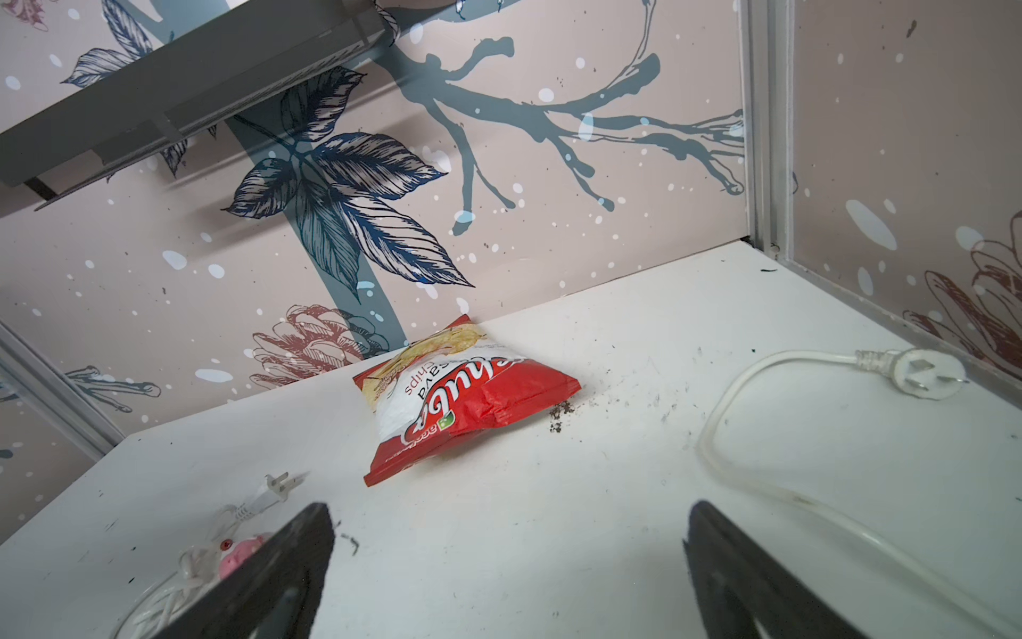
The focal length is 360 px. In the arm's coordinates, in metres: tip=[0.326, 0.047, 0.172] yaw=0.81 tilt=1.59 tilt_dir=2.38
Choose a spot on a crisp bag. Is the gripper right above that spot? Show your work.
Crisp bag: pixel (455, 387)
Going straight down, the gripper lands: below the image
Offset right in the image: about -0.083 m
Offset up in the image: about 0.212 m
Image right, in the arm's axes = (cos(yaw), sin(yaw)) = (cos(0.81), sin(0.81)) = (0.689, 0.724)
Image up, in the arm's axes = (-sin(yaw), cos(yaw)) = (-0.724, 0.689)
Move = offset right * image right + offset up * image up = -0.083 * (0.689, 0.724) + 0.212 * (-0.724, 0.689) = (-0.211, 0.086) m
Goal = tip + move = (0.326, 0.047) + (-0.211, 0.086) = (0.115, 0.133) m
Length of the move = sqrt((-0.211)^2 + 0.086^2) = 0.228 m
Lined up (within 0.02 m)? 0.228 >= 0.02, so no
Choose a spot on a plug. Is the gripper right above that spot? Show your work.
Plug: pixel (928, 374)
Going straight down, the gripper lands: below the image
Offset right in the image: about 0.249 m
Offset up in the image: about 0.132 m
Image right, in the arm's axes = (cos(yaw), sin(yaw)) = (cos(0.81), sin(0.81)) = (0.689, 0.724)
Image up, in the arm's axes = (-sin(yaw), cos(yaw)) = (-0.724, 0.689)
Move = offset right * image right + offset up * image up = 0.249 * (0.689, 0.724) + 0.132 * (-0.724, 0.689) = (0.076, 0.271) m
Goal = tip + move = (0.326, 0.047) + (0.076, 0.271) = (0.402, 0.318) m
Length of the move = sqrt(0.076^2 + 0.271^2) = 0.281 m
Lined up (within 0.02 m)? 0.281 >= 0.02, so no
